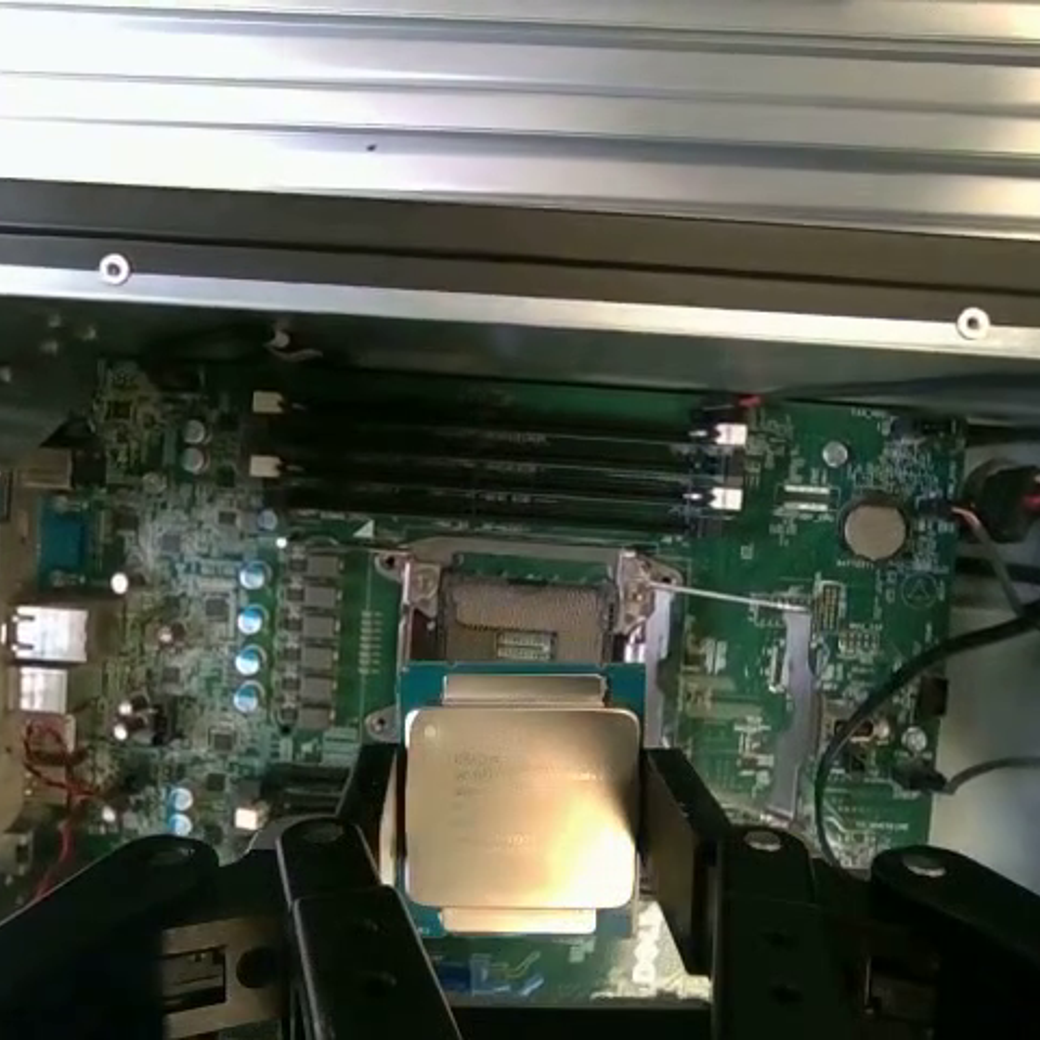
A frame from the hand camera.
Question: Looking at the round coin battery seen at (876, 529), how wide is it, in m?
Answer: 0.023 metres

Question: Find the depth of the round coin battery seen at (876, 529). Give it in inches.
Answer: 11.1 inches

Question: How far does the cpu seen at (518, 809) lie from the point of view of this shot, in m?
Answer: 0.141 metres

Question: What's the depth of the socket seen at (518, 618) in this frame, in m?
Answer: 0.287 metres

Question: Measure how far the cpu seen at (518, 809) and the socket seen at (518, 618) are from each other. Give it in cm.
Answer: 14.7 centimetres

